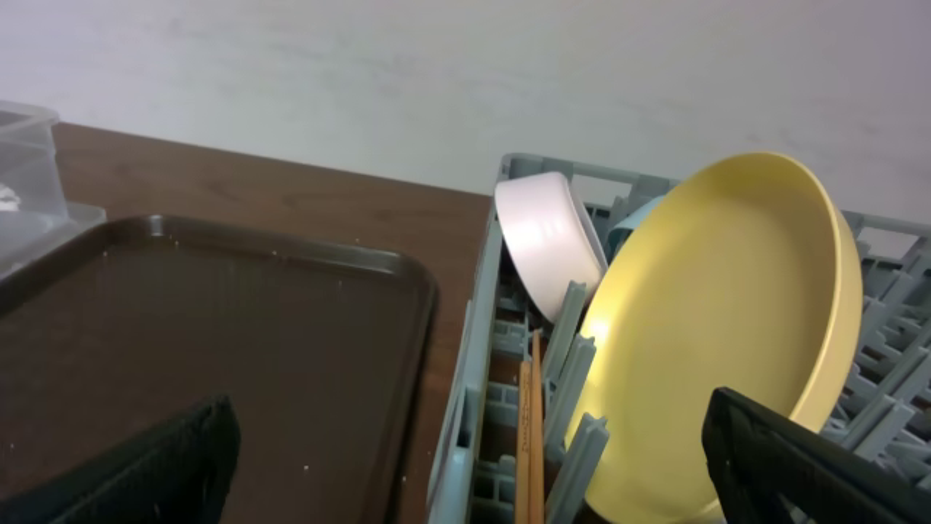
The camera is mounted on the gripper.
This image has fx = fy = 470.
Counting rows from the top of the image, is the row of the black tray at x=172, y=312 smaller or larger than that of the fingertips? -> The row number is smaller for the black tray at x=172, y=312.
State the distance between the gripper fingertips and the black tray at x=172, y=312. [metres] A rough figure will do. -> That's about 0.33 metres.
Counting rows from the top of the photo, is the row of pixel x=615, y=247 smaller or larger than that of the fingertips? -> The row number is smaller for pixel x=615, y=247.
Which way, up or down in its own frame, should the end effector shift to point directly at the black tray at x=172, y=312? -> You'd move down.
